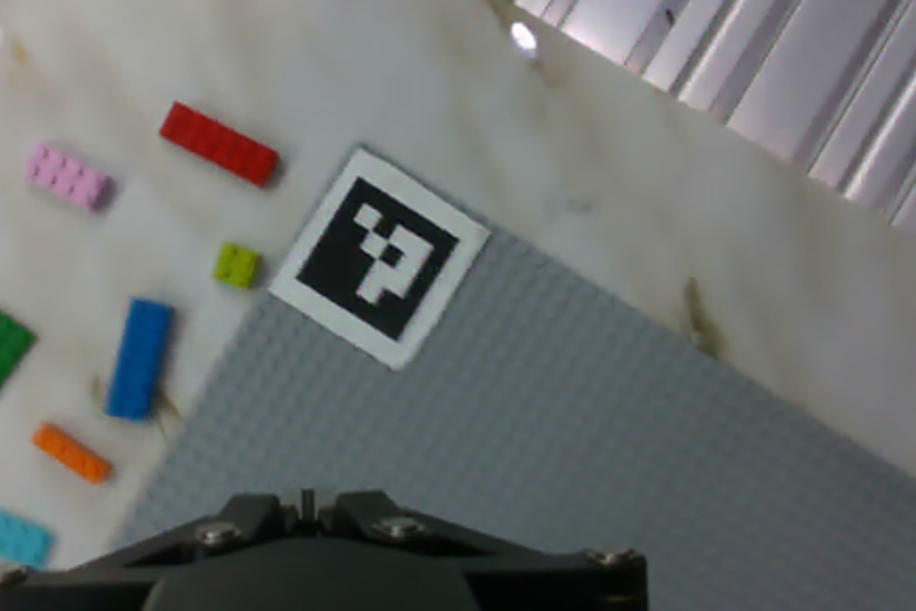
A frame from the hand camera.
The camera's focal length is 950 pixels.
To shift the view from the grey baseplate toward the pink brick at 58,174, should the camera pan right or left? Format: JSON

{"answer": "left"}

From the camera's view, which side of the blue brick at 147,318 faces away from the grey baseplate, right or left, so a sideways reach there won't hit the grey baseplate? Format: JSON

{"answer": "left"}

